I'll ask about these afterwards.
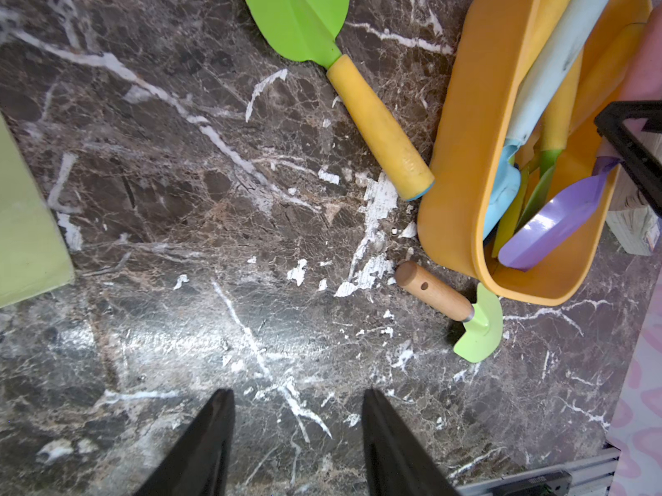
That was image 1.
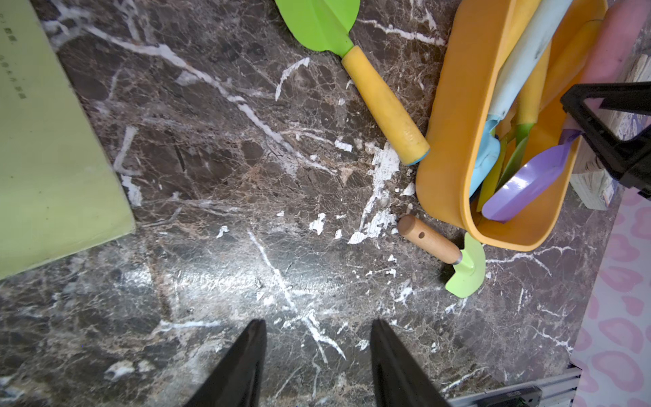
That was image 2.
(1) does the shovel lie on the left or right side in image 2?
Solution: Right.
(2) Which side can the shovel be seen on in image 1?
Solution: Right.
